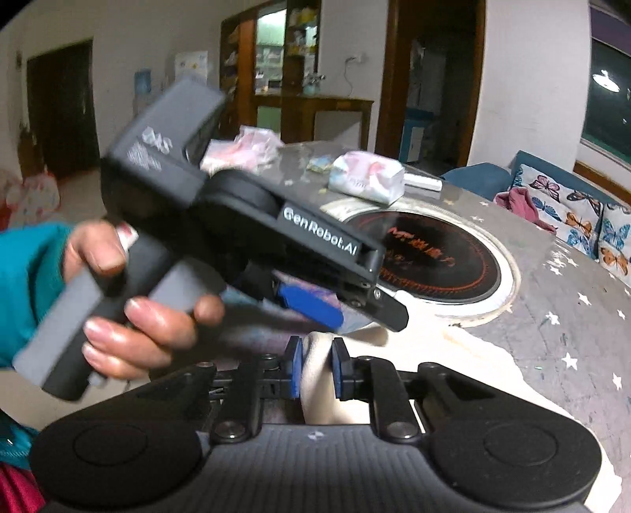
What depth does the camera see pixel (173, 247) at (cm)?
13.3 cm

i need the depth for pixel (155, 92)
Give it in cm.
319.7 cm

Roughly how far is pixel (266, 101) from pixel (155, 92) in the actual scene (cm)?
245.6 cm

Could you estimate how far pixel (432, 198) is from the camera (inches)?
21.2 in

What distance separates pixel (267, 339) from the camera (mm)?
239 mm

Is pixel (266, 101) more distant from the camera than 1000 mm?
yes

